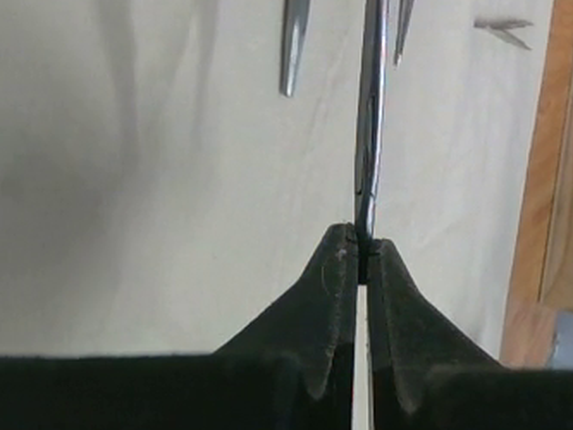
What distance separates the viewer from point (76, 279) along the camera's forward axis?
0.146 metres

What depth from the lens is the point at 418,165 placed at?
1.005 ft

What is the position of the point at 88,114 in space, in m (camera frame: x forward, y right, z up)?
(0.139, -0.039, 0.020)

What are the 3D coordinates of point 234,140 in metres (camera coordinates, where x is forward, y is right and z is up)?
(0.182, -0.013, 0.020)

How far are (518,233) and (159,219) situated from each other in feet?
1.479

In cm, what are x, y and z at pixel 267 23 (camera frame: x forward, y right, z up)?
(18.3, -0.5, 5.3)

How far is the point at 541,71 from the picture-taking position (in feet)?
1.556

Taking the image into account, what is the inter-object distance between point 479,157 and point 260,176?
23.1cm

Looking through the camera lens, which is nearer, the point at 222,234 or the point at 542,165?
the point at 222,234

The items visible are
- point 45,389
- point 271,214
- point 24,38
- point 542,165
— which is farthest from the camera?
point 542,165

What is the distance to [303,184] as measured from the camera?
0.219 m

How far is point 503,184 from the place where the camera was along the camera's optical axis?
1.490 ft

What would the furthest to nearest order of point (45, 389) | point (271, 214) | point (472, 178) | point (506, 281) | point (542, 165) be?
point (542, 165), point (506, 281), point (472, 178), point (271, 214), point (45, 389)

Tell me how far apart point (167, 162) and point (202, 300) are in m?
0.042

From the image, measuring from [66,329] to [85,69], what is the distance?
0.053 m

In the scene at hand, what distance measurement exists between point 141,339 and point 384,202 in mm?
139

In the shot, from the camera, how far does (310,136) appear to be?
0.217 meters

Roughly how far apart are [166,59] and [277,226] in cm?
7.3

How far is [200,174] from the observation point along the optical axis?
173 millimetres

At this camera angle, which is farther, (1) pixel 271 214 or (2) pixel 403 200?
(2) pixel 403 200

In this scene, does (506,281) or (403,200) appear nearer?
(403,200)

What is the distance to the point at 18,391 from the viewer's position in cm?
3.6

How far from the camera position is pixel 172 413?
0.113ft
